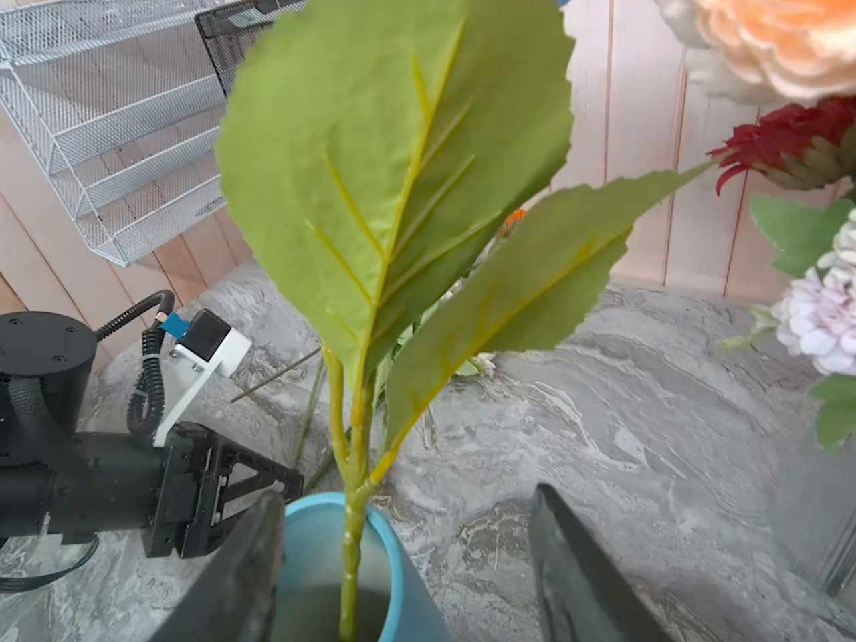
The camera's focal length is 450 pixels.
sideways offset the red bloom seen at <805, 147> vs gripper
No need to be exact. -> right: 19 cm
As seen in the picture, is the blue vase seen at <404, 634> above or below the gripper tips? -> below
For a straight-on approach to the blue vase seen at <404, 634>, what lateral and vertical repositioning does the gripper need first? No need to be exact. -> right: 0 cm; down: 8 cm
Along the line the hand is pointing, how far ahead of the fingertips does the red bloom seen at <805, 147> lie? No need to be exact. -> 14 cm
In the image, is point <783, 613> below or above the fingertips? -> below
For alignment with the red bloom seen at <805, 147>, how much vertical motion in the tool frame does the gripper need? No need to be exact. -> up: 4 cm
